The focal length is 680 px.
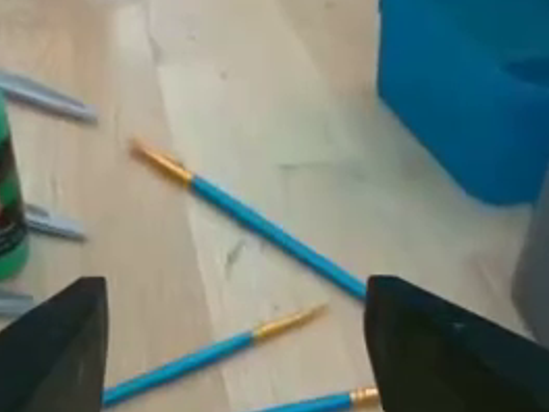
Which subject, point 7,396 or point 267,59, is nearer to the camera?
point 7,396

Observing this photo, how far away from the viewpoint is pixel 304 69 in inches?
15.63

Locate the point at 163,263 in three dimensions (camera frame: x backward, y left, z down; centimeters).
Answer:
(-27.4, 4.6, 2.3)

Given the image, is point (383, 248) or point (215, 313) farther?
point (383, 248)

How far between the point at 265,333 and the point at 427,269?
78 mm

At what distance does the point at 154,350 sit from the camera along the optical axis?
0.24 metres

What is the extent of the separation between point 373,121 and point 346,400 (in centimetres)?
17.3

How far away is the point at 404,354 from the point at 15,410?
0.178ft

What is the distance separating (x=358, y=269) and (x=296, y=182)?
0.190 feet

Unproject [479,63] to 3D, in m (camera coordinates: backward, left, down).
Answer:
(-0.288, -0.081, -0.058)

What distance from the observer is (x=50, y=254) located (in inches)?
10.58

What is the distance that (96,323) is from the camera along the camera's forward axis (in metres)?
0.09

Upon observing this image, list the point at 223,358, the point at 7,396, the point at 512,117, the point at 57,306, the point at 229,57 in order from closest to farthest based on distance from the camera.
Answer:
1. the point at 7,396
2. the point at 57,306
3. the point at 223,358
4. the point at 512,117
5. the point at 229,57

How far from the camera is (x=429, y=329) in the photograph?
0.291 ft

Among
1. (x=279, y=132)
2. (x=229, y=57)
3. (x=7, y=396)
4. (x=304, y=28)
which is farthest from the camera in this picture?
(x=304, y=28)

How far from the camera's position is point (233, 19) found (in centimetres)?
43.7

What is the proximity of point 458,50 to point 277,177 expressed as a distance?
9.5 centimetres

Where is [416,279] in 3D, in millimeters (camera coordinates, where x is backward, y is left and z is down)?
(-284, -56, 29)

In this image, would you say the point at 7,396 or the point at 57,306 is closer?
the point at 7,396

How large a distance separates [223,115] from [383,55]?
9.0 centimetres

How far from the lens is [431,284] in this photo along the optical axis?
283 mm

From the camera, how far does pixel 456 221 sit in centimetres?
31.3

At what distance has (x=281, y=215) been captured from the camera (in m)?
0.30
